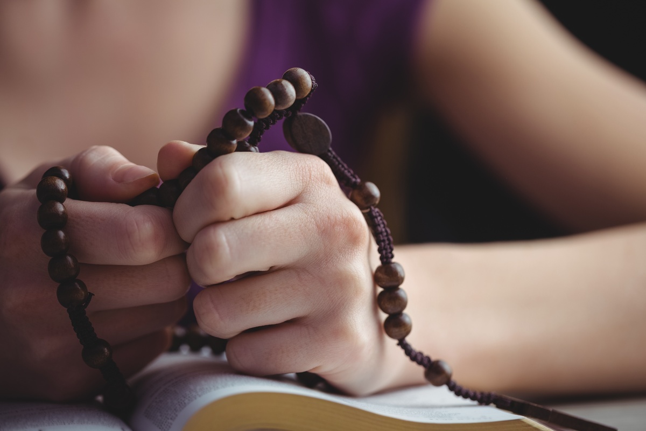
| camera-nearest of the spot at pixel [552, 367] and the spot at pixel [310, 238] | the spot at pixel [310, 238] |
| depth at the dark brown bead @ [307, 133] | 20cm |
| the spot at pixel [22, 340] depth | 20cm |
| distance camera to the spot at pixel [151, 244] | 18cm |
